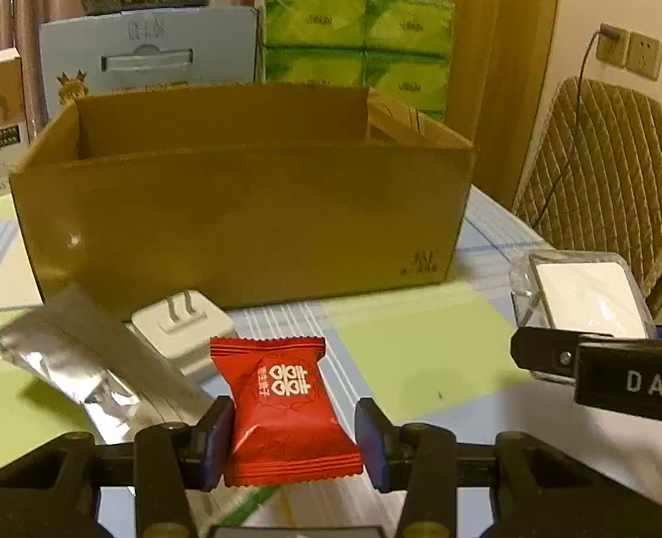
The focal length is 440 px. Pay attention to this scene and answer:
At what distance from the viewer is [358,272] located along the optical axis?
0.355m

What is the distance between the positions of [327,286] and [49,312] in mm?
208

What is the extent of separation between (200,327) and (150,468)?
0.675ft

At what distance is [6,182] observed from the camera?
462 mm

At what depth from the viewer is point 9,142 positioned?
0.440 m

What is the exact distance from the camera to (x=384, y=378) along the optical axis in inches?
11.50

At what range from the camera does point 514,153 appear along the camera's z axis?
3.429ft

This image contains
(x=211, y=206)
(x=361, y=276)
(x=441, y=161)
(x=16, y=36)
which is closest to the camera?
(x=211, y=206)

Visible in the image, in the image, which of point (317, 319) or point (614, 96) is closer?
point (317, 319)

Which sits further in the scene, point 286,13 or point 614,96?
point 614,96

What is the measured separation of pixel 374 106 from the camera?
47.3 centimetres

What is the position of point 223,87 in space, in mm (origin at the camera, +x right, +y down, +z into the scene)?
(-109, -193, 430)

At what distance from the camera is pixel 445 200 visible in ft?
1.119

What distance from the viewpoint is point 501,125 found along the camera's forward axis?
980 mm

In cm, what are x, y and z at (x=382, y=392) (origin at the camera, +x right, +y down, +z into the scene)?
(3.5, 8.0, 28.1)

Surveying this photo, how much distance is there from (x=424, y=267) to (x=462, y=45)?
0.675 meters

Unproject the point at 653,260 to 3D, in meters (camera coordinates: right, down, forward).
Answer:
(0.618, -0.029, 0.682)

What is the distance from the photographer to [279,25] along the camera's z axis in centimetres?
49.1

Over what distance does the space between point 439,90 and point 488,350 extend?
41.9 cm

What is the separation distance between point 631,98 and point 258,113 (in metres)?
0.755

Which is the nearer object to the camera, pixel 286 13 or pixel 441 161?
pixel 441 161

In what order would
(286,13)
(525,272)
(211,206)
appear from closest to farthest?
(525,272) → (211,206) → (286,13)

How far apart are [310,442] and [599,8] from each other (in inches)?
42.79
